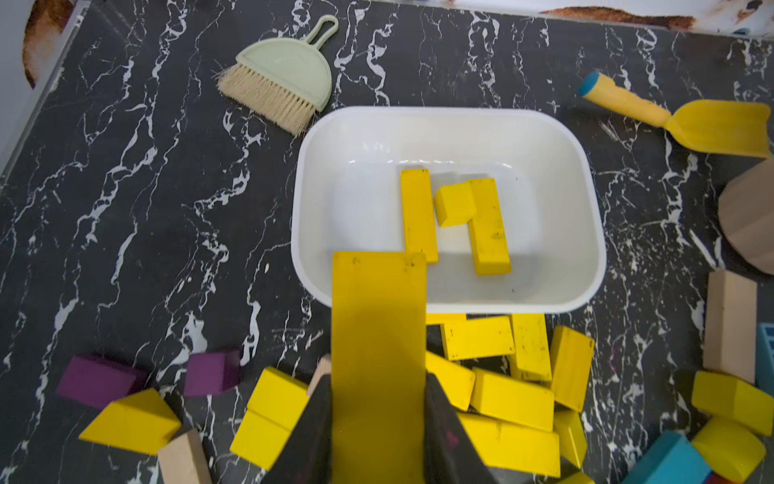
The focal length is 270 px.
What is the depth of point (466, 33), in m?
0.346
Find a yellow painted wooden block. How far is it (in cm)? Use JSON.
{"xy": [474, 338], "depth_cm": 23.7}
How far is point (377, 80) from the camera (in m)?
0.325
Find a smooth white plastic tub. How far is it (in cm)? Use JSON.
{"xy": [517, 147], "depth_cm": 26.3}
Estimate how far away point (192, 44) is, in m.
0.333
